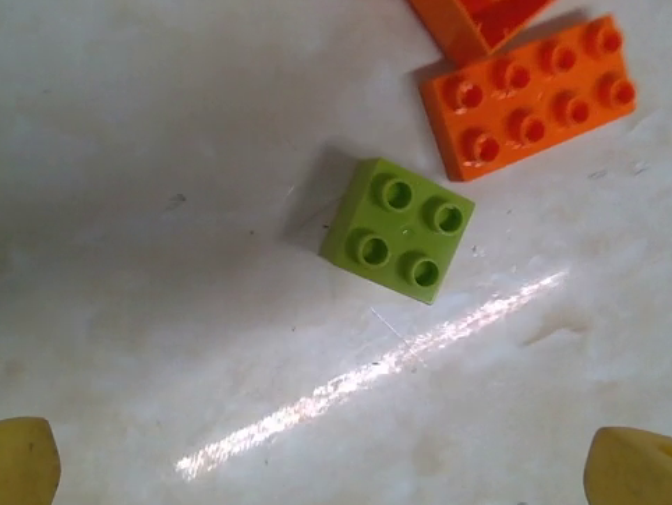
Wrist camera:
fingertip approach distance the square green brick ... 67 mm
gripper-frame in-plane end effector move to the square green brick ... 20 mm right, 12 mm up
the orange-red lego seen at (509, 106) in-plane end effector correction ... 55 mm right, 39 mm up
